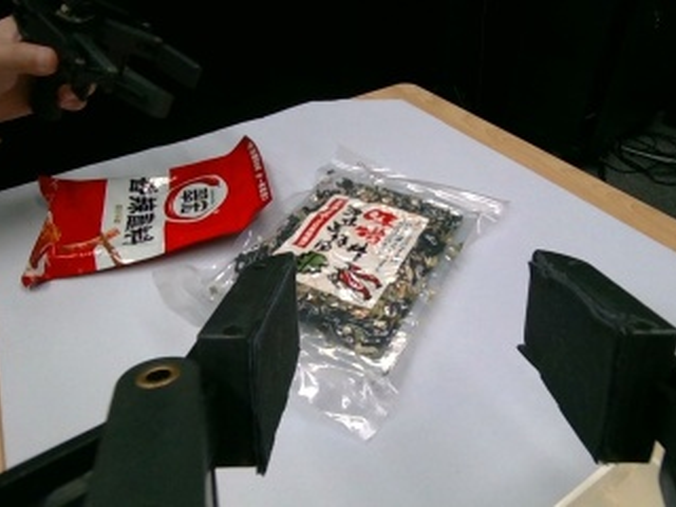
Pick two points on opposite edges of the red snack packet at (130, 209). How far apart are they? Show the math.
True size ≈ 20.5 cm
Edge pixels: (40, 230), (265, 179)
Size in pixels = √((265 − 40)² + (230 − 179)²) = 231 px
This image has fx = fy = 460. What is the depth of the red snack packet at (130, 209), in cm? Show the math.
Depth = focal length × true size / size in pixels = 460 × 20.5 / 231 = 40.8 cm
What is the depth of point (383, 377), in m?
0.301
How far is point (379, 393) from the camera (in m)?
0.296
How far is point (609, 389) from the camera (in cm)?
7.1
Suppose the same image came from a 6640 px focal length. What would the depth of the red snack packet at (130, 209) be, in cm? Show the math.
Depth = focal length × true size / size in pixels = 6640 × 20.5 / 231 = 589.3 cm
